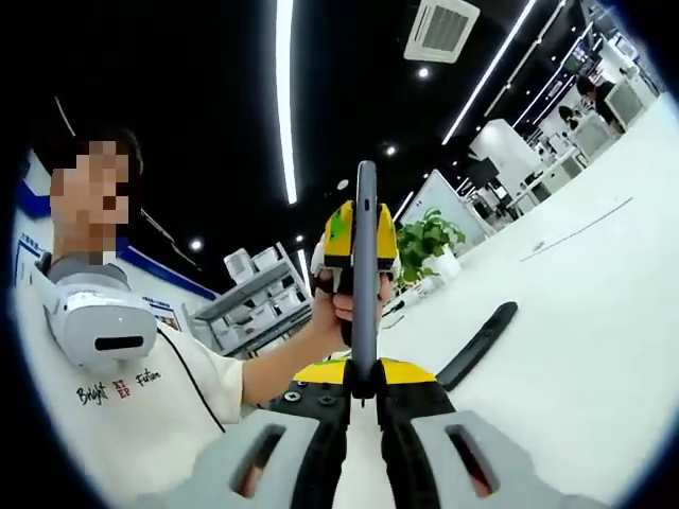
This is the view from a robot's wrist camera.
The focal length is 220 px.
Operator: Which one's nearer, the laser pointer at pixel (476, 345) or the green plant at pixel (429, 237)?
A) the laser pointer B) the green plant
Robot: A) the laser pointer
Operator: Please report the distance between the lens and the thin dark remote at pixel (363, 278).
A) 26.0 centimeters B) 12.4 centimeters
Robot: B) 12.4 centimeters
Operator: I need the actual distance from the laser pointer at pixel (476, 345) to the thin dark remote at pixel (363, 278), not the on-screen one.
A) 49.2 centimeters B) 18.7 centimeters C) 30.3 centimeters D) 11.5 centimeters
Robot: B) 18.7 centimeters
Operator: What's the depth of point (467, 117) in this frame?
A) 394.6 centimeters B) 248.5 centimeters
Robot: A) 394.6 centimeters
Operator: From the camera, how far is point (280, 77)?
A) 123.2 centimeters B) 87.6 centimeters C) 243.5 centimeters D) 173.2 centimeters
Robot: A) 123.2 centimeters
